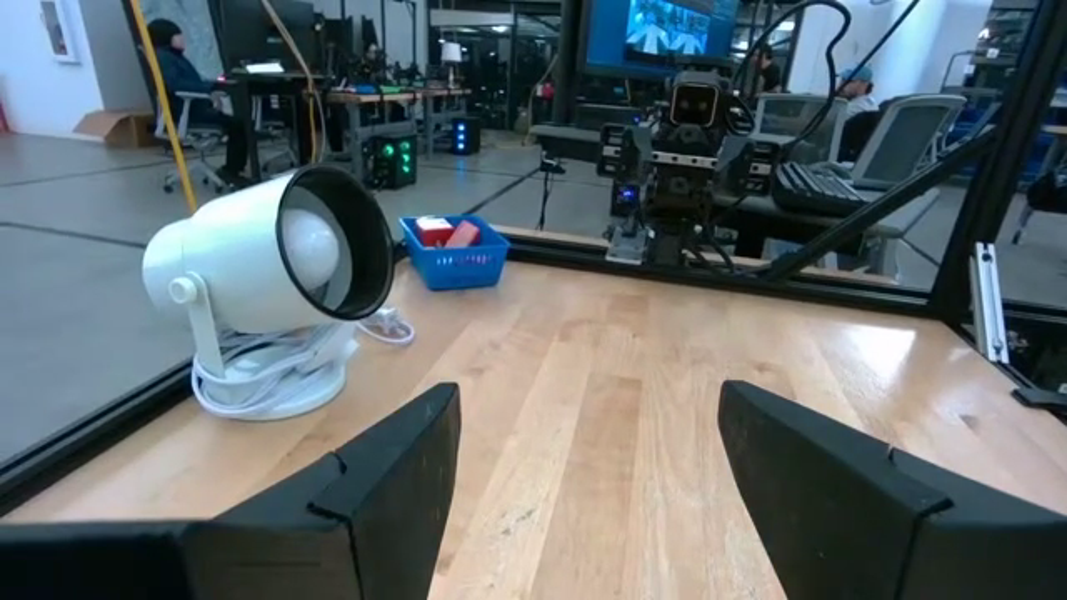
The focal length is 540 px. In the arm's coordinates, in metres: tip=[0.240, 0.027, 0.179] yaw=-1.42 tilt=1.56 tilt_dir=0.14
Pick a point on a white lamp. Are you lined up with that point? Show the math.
White lamp: at (269, 267)
Going straight down, the gripper lands: below the image
Error right in the image ≈ -0.171 m
Error up in the image ≈ 0.220 m
Image right, in the arm's axes = (cos(yaw), sin(yaw)) = (cos(-1.42), sin(-1.42)) = (0.150, -0.989)
Image up, in the arm's axes = (-sin(yaw), cos(yaw)) = (0.989, 0.150)
Move = error right · image right + error up · image up = -0.171 · (0.150, -0.989) + 0.220 · (0.989, 0.150) = (0.192, 0.202) m
New position = tip + move = (0.240, 0.027) + (0.192, 0.202) = (0.432, 0.229) m
Distance to move = √(0.192² + 0.202²) = 0.279 m
Lined up (within 0.02 m)? 0.279 ≥ 0.02, so no
